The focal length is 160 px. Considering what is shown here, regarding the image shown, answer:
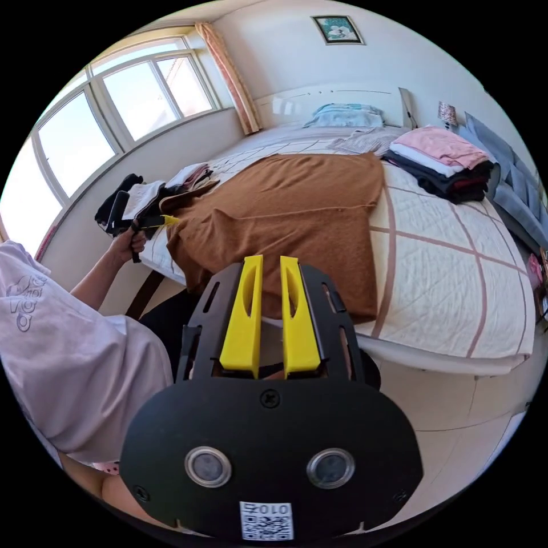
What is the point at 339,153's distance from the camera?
1.754 feet

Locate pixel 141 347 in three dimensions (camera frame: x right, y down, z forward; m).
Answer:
(-0.293, 0.149, 0.261)

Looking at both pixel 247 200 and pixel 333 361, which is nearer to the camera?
pixel 333 361

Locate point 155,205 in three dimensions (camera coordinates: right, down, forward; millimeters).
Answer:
(-534, -332, 553)

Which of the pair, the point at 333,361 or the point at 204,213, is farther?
the point at 204,213

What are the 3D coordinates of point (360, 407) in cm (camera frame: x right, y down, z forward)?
(3.0, 4.4, 4.0)

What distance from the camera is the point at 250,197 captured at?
42.8cm

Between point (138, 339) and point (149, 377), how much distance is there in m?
0.093

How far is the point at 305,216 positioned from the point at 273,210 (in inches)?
3.58

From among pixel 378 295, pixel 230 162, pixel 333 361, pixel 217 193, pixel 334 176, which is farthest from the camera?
pixel 230 162

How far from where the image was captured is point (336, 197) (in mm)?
326

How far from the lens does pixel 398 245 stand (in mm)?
223

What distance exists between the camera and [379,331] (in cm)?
20.9

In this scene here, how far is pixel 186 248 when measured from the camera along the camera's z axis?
1.314 ft

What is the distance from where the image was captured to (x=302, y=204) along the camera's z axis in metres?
0.341

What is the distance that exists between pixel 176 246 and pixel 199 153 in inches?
62.45

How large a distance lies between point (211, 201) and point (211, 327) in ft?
1.807

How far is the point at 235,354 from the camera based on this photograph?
6.3cm

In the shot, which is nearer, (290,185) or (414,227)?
(414,227)

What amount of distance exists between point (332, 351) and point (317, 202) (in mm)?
344

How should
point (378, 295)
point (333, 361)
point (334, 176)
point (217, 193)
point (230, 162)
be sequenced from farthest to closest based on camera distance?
point (230, 162) > point (217, 193) > point (334, 176) > point (378, 295) > point (333, 361)

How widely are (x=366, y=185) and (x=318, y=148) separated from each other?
1.686ft

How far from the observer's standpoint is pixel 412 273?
0.633 feet
